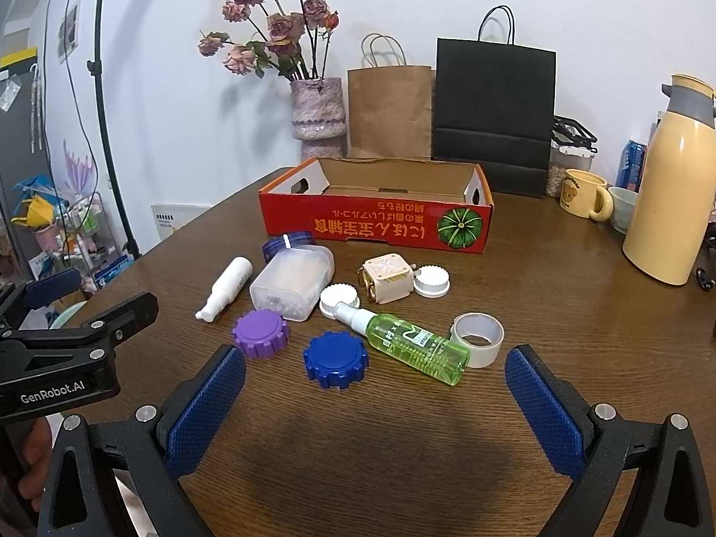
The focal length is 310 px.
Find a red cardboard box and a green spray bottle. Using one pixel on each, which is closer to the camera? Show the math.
Red cardboard box: pixel (390, 200), depth ≈ 39.1 cm
Green spray bottle: pixel (435, 355), depth ≈ 22.6 cm
Depths: 22.6 < 39.1
Answer: green spray bottle
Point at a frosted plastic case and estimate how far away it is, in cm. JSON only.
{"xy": [291, 282], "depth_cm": 29.4}
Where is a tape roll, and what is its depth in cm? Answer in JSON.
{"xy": [475, 323], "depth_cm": 27.0}
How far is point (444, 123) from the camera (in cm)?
59.9
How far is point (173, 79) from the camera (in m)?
0.79
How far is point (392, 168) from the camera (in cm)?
59.5
